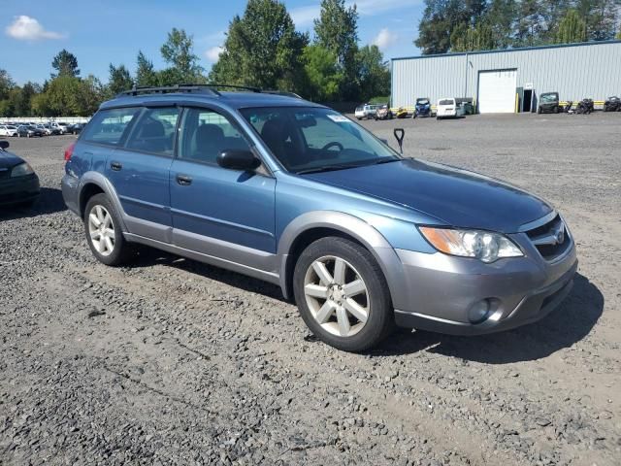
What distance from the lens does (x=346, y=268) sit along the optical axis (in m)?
3.59

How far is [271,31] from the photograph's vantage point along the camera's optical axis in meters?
66.8

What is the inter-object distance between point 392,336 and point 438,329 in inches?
26.1

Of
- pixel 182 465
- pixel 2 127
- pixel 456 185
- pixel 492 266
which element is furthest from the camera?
pixel 2 127

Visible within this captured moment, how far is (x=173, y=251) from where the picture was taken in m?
4.91

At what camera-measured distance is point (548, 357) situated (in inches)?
140

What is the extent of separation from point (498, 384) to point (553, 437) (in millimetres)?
533

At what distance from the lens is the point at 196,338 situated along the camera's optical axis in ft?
13.1

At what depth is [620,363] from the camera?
3467 millimetres

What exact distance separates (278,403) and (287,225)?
1.26m

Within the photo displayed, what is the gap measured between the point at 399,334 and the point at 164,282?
2.42 m

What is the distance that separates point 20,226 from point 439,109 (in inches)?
1717

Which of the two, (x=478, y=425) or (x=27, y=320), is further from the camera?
(x=27, y=320)

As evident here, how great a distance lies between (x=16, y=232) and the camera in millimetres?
7512

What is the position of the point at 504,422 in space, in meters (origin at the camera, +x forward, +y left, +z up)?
(2.90, -1.04, -1.02)

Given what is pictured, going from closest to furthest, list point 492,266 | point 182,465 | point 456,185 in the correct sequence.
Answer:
point 182,465 < point 492,266 < point 456,185

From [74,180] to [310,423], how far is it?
14.1 feet

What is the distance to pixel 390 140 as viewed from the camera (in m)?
24.0

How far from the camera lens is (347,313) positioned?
3.64 metres

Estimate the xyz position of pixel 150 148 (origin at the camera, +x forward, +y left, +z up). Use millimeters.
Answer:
(5039, 1490, 792)

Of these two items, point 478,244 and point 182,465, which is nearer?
point 182,465

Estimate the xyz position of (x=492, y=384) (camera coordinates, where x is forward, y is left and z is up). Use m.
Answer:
(3.27, -1.10, -0.92)
